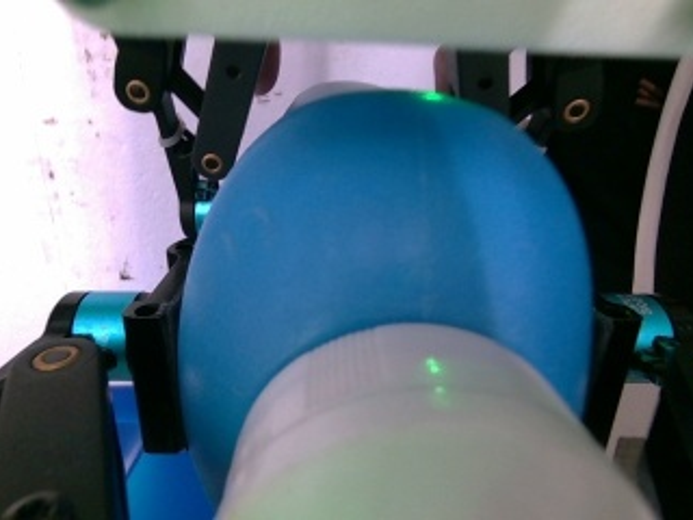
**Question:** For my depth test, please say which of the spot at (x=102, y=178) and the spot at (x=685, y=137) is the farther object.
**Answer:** spot at (x=685, y=137)

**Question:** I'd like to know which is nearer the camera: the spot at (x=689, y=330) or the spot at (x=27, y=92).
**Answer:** spot at (x=689, y=330)

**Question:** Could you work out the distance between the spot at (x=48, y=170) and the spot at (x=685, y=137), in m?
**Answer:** 0.417

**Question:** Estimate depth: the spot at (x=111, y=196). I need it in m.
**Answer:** 0.281

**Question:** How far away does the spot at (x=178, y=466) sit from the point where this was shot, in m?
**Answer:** 0.248

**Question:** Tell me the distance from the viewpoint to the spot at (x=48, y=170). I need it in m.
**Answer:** 0.272

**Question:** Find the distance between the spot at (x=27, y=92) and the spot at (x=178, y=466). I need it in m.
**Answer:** 0.229

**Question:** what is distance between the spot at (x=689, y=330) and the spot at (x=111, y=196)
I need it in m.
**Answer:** 0.286

